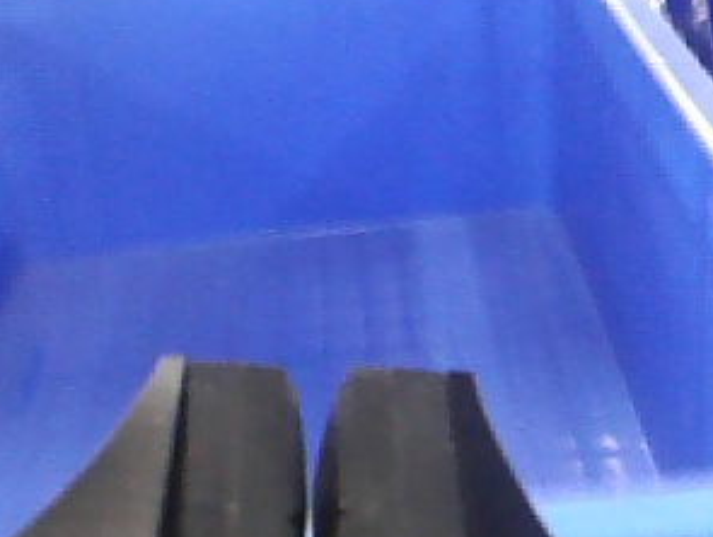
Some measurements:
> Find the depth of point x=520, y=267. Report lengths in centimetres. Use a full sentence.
The camera sees point x=520, y=267 at a depth of 57.9 cm.
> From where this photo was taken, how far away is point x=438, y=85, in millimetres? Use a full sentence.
From where the picture was taken, point x=438, y=85 is about 597 mm away.
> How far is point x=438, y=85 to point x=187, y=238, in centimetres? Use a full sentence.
The distance separating point x=438, y=85 and point x=187, y=238 is roughly 15.4 cm.
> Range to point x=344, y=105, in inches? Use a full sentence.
The distance between the lens and point x=344, y=105 is 23.6 in.
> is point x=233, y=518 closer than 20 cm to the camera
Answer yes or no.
Yes.
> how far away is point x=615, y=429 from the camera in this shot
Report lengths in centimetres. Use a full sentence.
Point x=615, y=429 appears at a camera distance of 47.1 cm.
